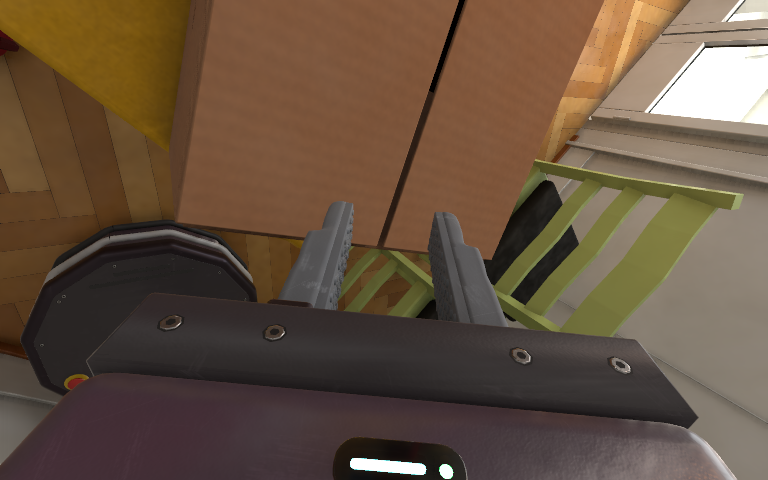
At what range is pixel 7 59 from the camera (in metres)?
0.768

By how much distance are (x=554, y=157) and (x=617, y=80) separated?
549mm

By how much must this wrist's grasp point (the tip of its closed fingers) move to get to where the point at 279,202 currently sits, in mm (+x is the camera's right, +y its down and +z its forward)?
(-70, -17, 56)

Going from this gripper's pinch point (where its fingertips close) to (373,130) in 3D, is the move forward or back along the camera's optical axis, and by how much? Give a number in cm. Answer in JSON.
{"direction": "forward", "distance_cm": 6.9}

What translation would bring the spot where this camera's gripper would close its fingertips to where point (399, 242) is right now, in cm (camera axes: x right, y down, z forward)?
(0.9, 0.9, 12.0)

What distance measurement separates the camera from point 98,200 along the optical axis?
950mm

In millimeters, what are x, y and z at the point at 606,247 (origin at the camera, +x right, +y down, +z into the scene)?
(945, 32, 1472)

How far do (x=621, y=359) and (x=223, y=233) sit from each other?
1229 mm

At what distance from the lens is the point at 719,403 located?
1.036 meters

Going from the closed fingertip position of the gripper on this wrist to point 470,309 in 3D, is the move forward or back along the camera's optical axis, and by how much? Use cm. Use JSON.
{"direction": "back", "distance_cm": 6.3}

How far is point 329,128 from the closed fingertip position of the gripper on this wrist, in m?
0.091

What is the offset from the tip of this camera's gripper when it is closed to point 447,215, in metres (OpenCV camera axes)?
(0.025, -0.004, -0.009)

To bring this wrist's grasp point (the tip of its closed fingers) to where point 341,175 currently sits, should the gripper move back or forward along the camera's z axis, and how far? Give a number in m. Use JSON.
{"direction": "forward", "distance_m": 0.070}

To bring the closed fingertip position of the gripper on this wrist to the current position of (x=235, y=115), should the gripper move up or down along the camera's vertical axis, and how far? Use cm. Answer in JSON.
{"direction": "up", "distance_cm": 6.1}

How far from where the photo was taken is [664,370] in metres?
1.149

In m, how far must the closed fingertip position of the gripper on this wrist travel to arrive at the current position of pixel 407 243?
0.126

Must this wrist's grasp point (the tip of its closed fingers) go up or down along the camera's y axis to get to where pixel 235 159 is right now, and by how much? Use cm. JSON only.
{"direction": "up", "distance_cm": 3.9}

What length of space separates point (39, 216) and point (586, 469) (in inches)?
49.59

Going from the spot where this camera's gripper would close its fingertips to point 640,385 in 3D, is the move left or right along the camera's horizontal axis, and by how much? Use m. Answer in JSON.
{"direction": "right", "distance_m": 0.046}

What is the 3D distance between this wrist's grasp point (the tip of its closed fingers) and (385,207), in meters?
0.100
